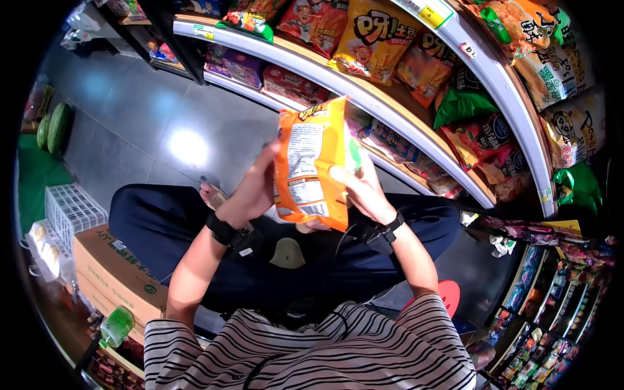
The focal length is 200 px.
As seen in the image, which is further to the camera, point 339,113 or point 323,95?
point 323,95

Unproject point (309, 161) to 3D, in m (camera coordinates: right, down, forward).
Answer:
(-0.013, -0.040, 0.266)

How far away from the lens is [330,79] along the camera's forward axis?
36.6 centimetres

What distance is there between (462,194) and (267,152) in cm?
84.5

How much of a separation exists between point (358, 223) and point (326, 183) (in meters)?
0.305

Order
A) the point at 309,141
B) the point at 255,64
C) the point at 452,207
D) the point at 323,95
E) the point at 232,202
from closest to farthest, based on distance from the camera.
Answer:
the point at 309,141 → the point at 232,202 → the point at 452,207 → the point at 255,64 → the point at 323,95

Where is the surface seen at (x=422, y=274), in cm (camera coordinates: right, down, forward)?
(22.1, 17.8, 36.2)

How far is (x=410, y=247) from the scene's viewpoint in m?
0.343

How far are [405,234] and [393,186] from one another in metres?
0.632

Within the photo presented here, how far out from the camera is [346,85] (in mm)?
373

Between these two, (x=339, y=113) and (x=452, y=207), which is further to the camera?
(x=452, y=207)

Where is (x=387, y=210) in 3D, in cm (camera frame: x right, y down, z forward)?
(11.4, 3.2, 32.3)

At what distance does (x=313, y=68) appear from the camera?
1.160ft

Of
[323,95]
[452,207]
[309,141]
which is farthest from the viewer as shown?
[323,95]

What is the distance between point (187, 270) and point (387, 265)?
0.431 m

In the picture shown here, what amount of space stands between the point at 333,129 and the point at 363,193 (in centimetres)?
10.7

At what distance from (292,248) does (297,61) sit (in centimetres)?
63.9

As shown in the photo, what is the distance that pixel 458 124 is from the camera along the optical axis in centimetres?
37.7

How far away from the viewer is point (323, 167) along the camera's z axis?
0.910 ft

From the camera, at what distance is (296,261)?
660 millimetres

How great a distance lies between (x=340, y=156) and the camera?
277 millimetres

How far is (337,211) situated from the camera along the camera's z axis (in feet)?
0.811

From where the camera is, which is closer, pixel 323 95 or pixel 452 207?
pixel 452 207
